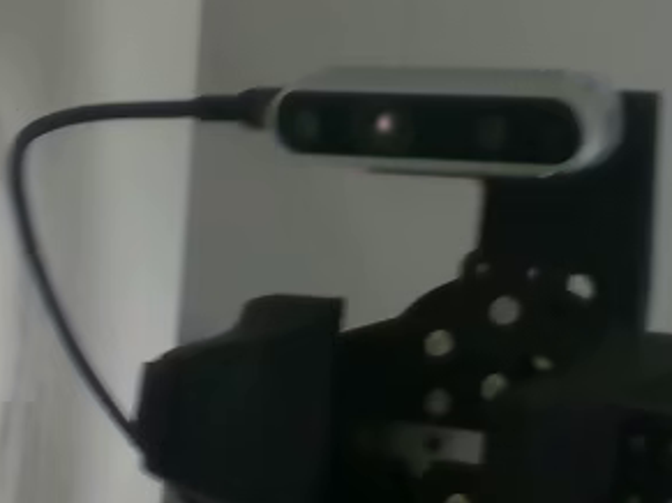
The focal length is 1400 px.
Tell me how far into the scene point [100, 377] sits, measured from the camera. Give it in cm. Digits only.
64.3
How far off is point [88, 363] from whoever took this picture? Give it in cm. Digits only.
62.4
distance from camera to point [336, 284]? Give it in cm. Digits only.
126.1
